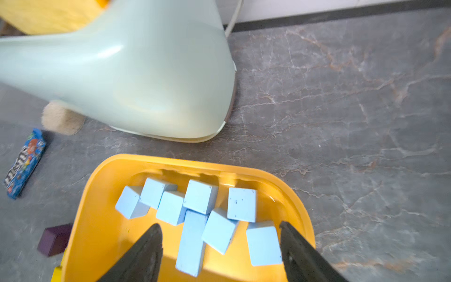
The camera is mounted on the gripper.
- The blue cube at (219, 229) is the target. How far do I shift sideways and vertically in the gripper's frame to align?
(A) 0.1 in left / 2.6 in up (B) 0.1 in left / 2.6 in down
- B
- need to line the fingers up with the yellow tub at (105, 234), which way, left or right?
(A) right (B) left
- B
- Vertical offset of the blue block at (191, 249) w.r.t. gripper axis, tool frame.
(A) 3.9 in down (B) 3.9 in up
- A
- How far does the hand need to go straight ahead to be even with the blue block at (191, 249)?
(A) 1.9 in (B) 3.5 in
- A
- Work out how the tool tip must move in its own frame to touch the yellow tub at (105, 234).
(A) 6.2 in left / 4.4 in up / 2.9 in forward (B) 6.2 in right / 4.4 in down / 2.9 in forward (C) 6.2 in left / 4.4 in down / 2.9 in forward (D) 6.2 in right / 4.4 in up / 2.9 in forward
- C
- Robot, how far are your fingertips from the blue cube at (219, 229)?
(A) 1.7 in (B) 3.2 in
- B
